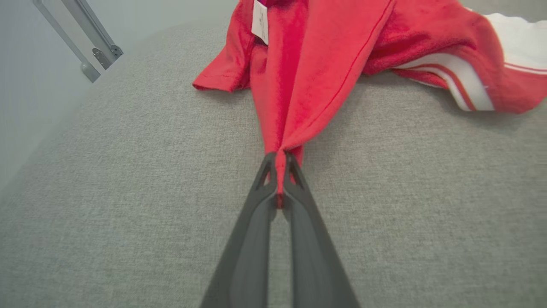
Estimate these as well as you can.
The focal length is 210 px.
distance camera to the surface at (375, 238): 0.117 m
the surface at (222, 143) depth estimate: 0.167 m
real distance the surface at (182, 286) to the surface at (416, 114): 0.195 m
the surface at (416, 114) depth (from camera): 0.153 m
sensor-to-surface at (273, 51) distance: 0.154 m
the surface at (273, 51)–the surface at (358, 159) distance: 0.099 m
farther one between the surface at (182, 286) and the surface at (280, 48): The surface at (280, 48)
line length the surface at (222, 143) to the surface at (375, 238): 0.124 m
